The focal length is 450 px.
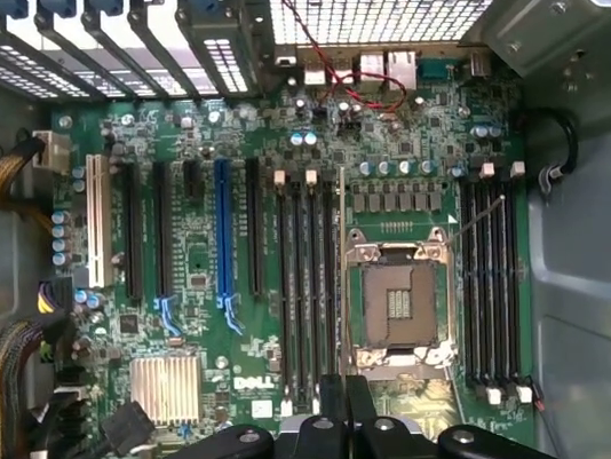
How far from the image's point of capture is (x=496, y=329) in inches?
12.01

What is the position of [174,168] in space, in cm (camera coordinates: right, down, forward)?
(-8.9, -4.1, 30.4)

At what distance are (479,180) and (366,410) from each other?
0.725 feet

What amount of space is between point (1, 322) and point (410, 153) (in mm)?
273

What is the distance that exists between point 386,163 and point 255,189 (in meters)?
0.088

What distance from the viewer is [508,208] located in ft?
0.992

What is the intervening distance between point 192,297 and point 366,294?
11.7 centimetres

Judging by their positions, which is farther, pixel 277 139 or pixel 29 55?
pixel 277 139

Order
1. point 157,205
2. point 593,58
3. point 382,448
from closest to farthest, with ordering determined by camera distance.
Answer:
1. point 382,448
2. point 593,58
3. point 157,205

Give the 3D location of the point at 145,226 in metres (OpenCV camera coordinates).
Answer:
(-0.108, -0.002, 0.304)

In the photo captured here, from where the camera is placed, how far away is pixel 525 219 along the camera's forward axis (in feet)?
1.006

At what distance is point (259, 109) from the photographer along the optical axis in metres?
0.305

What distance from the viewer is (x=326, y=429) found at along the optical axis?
0.099m

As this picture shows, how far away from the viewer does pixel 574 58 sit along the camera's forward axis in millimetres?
223

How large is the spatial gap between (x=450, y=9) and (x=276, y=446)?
220 mm

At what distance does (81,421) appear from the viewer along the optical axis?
30.0 centimetres

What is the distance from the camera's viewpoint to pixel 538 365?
30.1cm

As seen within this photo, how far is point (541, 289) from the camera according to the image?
297 mm

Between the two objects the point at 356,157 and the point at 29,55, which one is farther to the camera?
the point at 356,157

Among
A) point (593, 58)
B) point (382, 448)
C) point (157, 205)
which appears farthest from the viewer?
point (157, 205)

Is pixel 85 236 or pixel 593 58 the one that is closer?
pixel 593 58

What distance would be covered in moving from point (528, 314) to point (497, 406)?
67 mm

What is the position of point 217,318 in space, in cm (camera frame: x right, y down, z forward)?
(-5.9, 6.0, 30.5)
